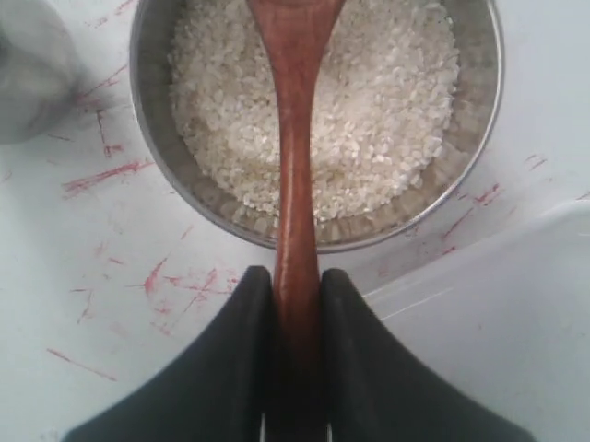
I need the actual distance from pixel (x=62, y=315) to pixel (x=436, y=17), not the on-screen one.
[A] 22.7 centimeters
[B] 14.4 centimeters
[A]
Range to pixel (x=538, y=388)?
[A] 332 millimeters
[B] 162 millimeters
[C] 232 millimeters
[C]
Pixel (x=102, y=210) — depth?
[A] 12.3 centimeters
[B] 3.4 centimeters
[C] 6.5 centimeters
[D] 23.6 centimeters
[D]
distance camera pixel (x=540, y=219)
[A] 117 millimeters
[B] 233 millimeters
[B]
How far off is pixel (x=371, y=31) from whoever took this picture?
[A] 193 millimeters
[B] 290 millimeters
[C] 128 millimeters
[A]
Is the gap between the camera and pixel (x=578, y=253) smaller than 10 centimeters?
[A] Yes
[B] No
[B]
